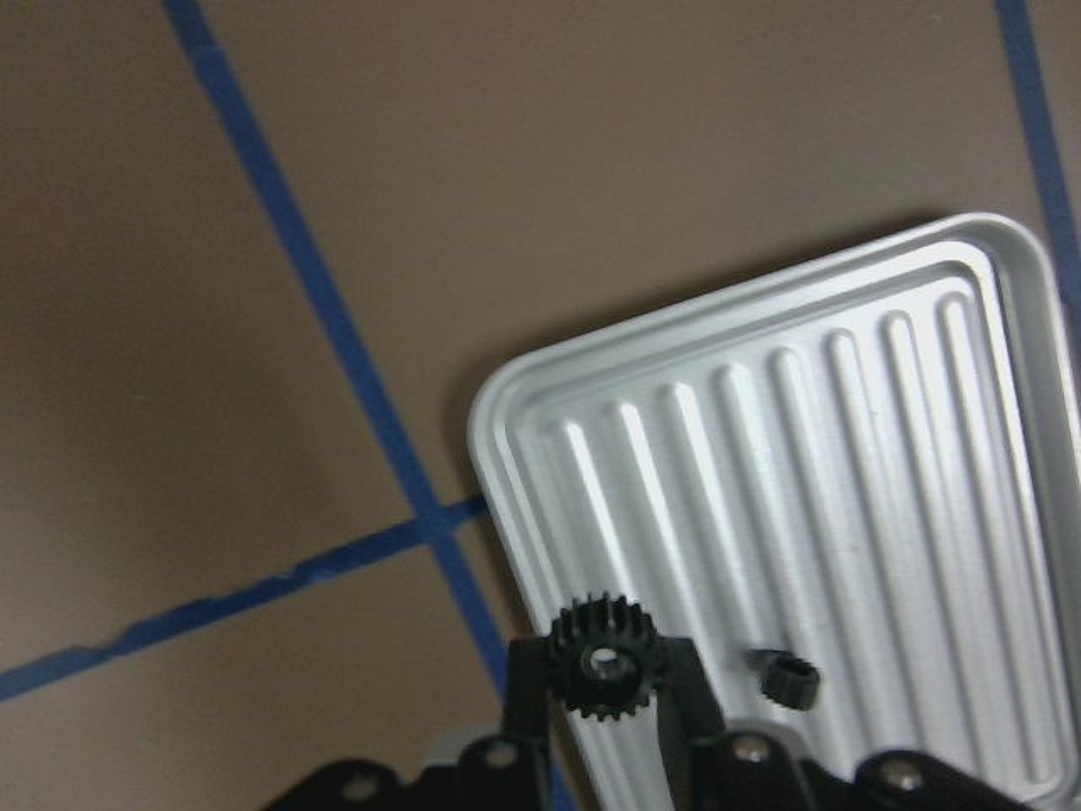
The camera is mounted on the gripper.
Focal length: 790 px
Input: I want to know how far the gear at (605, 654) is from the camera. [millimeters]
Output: It's 145 millimeters away.
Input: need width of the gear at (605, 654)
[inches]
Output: I'd estimate 0.8 inches.
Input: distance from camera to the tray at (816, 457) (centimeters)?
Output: I'd say 28.2 centimeters.
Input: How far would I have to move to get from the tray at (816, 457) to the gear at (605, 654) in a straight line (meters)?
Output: I'd say 0.164 meters.
